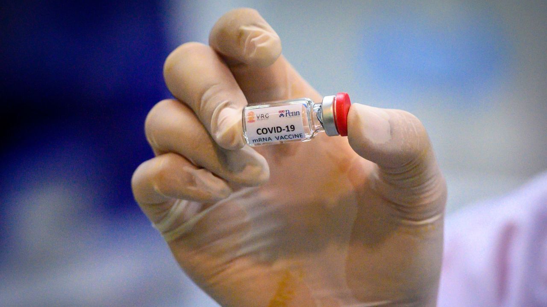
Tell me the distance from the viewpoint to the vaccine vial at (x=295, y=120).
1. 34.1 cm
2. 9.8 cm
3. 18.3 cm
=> 3
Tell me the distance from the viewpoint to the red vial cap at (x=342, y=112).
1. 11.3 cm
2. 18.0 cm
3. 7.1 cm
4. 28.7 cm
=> 2
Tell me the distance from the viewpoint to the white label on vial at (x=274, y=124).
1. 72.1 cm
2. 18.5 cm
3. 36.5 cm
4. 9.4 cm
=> 2
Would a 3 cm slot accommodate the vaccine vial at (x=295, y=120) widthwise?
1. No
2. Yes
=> 2
